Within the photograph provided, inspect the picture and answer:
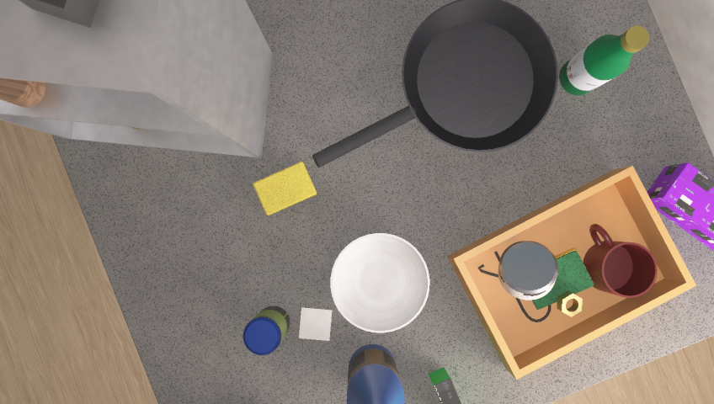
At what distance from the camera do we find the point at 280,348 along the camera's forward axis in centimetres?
106.9

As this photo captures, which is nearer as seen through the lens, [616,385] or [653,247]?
[653,247]

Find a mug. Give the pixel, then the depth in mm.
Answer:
[620,265], 1065 mm

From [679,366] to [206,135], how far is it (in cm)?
154.4

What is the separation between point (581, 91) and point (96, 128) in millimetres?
764

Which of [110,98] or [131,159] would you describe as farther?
[131,159]

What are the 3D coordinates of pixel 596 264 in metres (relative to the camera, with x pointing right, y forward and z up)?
(0.358, 1.008, -0.094)

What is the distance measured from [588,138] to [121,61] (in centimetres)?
78.1

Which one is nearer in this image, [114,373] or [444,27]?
[444,27]

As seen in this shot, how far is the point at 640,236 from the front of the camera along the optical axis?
1070 millimetres

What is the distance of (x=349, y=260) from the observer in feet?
3.456

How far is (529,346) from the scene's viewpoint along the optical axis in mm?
1066

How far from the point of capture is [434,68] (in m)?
1.077

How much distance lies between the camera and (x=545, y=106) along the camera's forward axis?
1.041 m

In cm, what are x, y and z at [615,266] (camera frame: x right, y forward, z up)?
(40.7, 106.5, -10.2)

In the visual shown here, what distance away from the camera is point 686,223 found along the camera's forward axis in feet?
3.397

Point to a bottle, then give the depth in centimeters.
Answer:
(602, 61), 92.1 centimeters

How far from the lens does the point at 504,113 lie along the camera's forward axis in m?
1.075

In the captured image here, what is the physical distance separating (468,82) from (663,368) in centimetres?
127.5
